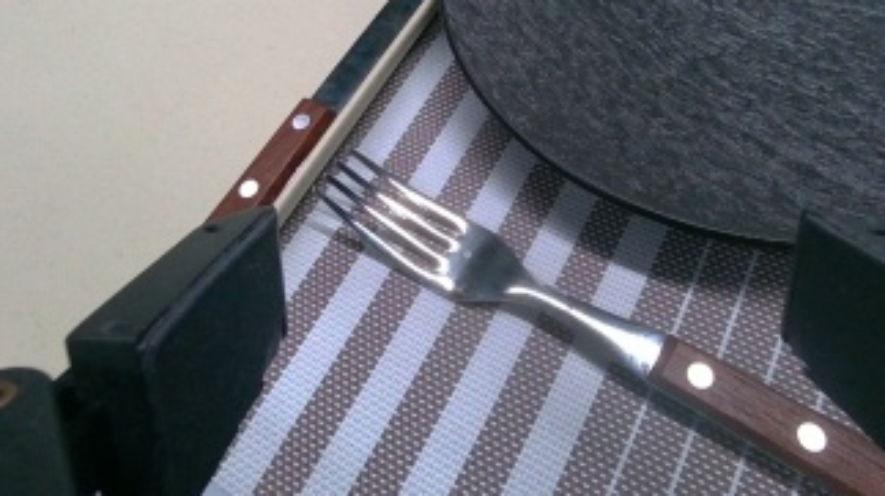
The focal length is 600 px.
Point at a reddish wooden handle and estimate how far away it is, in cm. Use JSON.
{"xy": [787, 428], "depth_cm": 14.0}
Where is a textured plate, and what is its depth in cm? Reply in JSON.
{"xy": [760, 42], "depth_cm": 19.5}
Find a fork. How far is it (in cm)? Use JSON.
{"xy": [428, 242], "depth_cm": 18.2}
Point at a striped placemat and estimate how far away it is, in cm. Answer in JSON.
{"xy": [437, 417], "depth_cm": 15.8}
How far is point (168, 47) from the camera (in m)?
0.23
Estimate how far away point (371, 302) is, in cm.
17.6
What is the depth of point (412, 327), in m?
0.17
